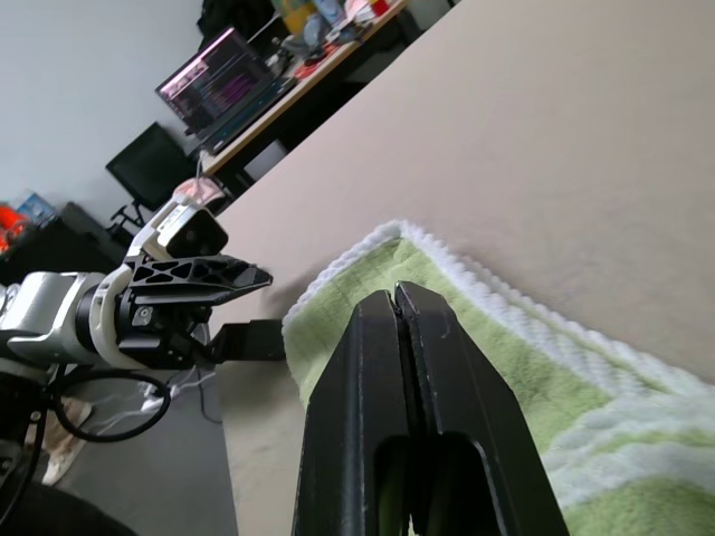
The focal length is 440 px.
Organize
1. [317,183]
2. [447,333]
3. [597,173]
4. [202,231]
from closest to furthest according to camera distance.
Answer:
1. [447,333]
2. [597,173]
3. [202,231]
4. [317,183]

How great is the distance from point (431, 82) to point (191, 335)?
355 millimetres

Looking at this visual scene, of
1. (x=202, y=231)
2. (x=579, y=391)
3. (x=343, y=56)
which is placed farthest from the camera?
(x=343, y=56)

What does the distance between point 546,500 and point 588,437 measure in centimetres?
9.7

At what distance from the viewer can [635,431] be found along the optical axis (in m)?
0.13

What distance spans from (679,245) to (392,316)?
6.10 inches

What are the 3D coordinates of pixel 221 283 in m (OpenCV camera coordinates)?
(-0.069, 0.009, 0.235)

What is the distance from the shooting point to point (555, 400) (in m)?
0.15

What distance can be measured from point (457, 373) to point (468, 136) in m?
0.30

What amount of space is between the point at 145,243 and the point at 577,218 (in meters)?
0.26

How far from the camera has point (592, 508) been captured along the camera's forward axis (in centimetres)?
11.7

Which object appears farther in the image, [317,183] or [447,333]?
[317,183]

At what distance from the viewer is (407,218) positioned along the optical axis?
0.31m

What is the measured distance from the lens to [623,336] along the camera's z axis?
160 millimetres

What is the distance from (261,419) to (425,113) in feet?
1.01

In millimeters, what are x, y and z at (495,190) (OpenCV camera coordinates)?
(87, -46, 271)

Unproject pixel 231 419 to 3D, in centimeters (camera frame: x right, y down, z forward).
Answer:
(-7.5, 9.6, 27.5)

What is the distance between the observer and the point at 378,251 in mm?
261

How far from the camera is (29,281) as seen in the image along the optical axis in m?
0.30

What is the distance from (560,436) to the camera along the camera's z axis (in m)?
0.14

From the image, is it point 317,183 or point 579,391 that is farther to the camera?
point 317,183

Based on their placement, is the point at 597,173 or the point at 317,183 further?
the point at 317,183

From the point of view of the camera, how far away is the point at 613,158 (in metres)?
0.23
